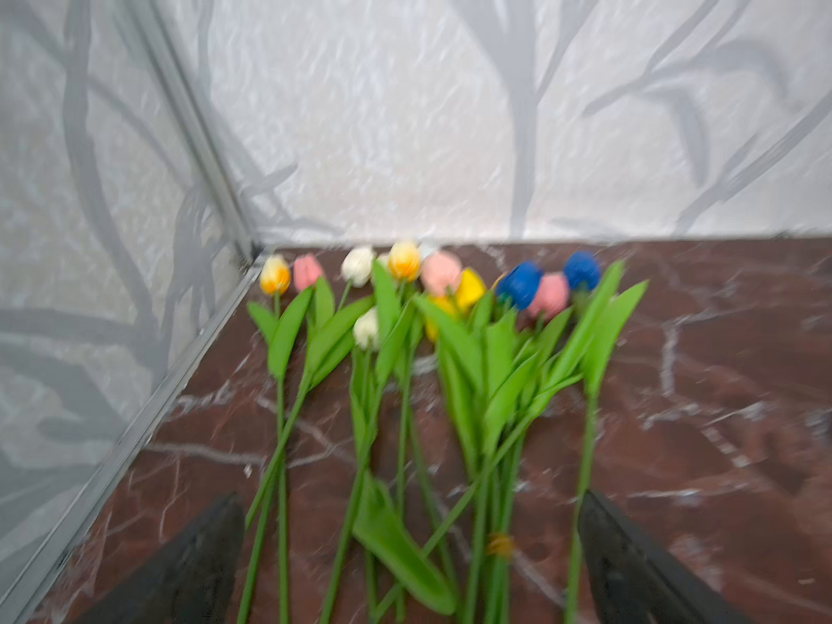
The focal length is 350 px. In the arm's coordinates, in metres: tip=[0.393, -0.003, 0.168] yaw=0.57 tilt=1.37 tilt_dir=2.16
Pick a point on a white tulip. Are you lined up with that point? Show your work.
White tulip: at (358, 263)
Where the gripper would land if it went straight down: below the image
Offset right in the image ≈ -0.061 m
Offset up in the image ≈ 0.292 m
Image right, in the arm's axes = (cos(yaw), sin(yaw)) = (cos(0.57), sin(0.57)) = (0.842, 0.540)
Image up, in the arm's axes = (-sin(yaw), cos(yaw)) = (-0.540, 0.842)
Move = offset right × image right + offset up × image up = -0.061 × (0.842, 0.540) + 0.292 × (-0.540, 0.842) = (-0.209, 0.213) m
New position = tip + move = (0.393, -0.003) + (-0.209, 0.213) = (0.184, 0.210) m
Length of the move = √((-0.209)² + 0.213²) = 0.298 m
Lined up (within 0.02 m)? 0.298 ≥ 0.02, so no
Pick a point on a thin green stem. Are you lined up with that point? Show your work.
Thin green stem: at (594, 397)
Where the gripper would land if it went straight down: below the image
Offset right in the image ≈ 0.124 m
Offset up in the image ≈ 0.116 m
Image right, in the arm's axes = (cos(yaw), sin(yaw)) = (cos(0.57), sin(0.57)) = (0.842, 0.540)
Image up, in the arm's axes = (-sin(yaw), cos(yaw)) = (-0.540, 0.842)
Move = offset right × image right + offset up × image up = 0.124 × (0.842, 0.540) + 0.116 × (-0.540, 0.842) = (0.042, 0.165) m
New position = tip + move = (0.393, -0.003) + (0.042, 0.165) = (0.435, 0.162) m
Length of the move = √(0.042² + 0.165²) = 0.170 m
Lined up (within 0.02 m)? 0.170 ≥ 0.02, so no
